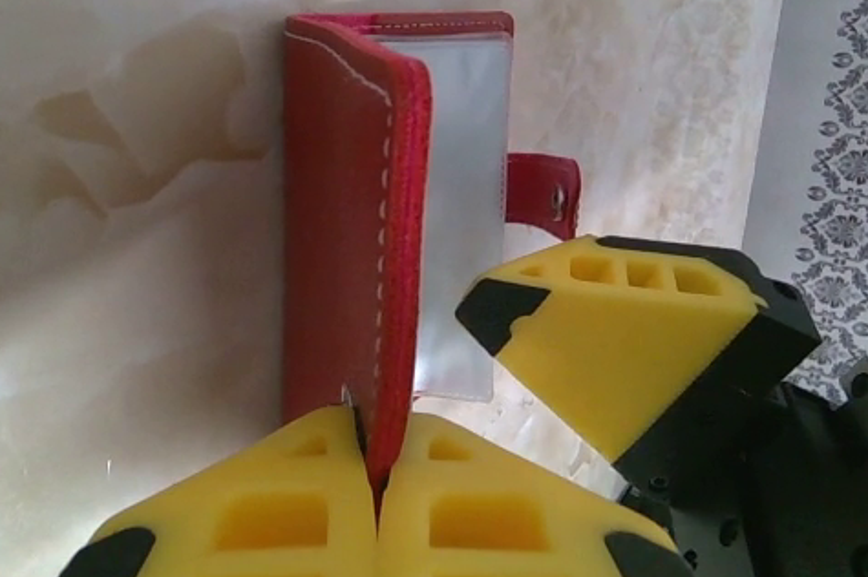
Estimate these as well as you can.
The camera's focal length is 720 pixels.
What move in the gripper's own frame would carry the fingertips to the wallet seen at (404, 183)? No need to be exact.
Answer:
0 cm to the right; 4 cm up; 0 cm forward
